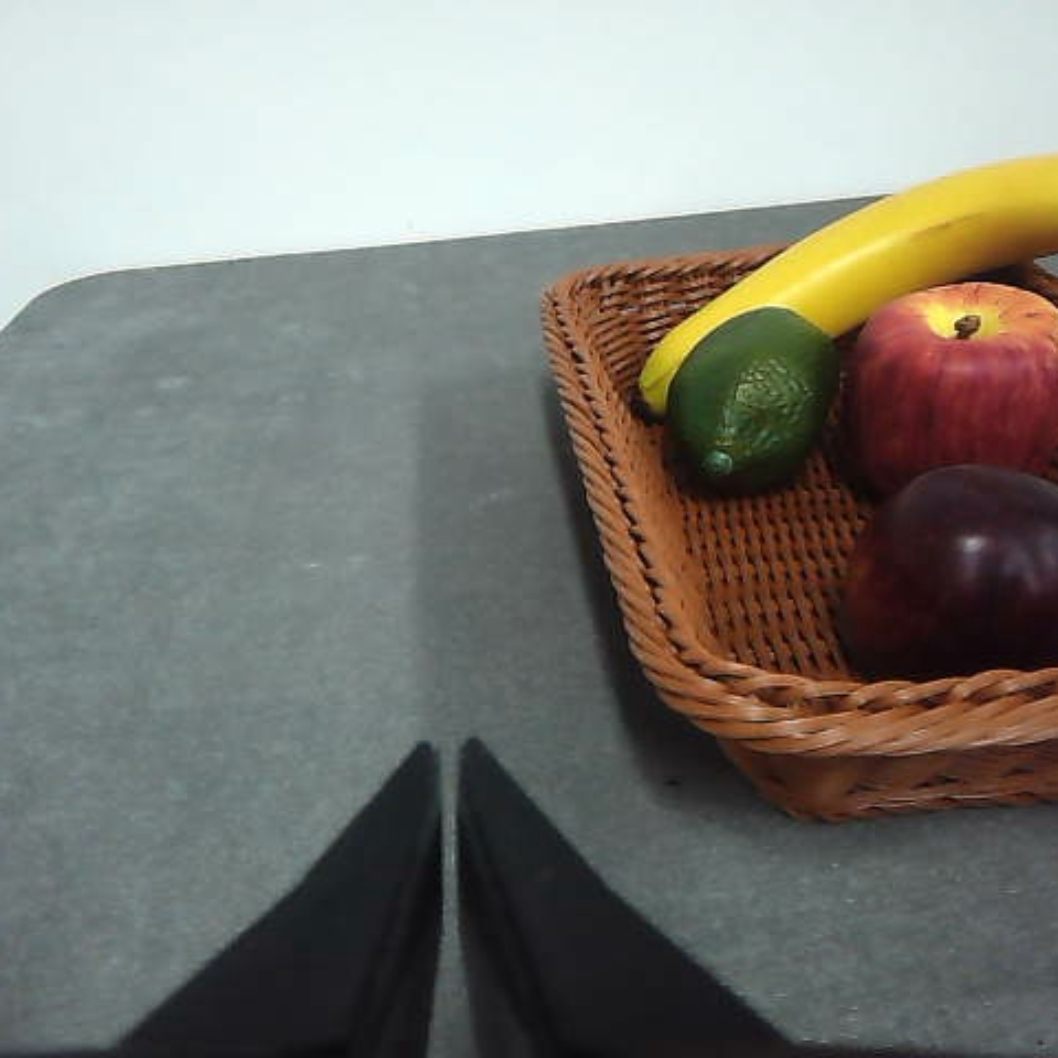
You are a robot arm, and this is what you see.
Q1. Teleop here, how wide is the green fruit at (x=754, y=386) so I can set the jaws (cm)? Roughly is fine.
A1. About 5 centimetres

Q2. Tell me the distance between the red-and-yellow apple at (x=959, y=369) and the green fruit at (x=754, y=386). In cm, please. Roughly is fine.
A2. About 6 centimetres

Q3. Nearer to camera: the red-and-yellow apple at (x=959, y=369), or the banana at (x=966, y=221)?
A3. The red-and-yellow apple

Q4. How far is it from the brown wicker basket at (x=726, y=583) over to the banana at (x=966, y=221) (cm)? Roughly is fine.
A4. About 18 centimetres

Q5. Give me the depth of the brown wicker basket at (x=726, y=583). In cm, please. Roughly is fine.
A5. About 33 centimetres

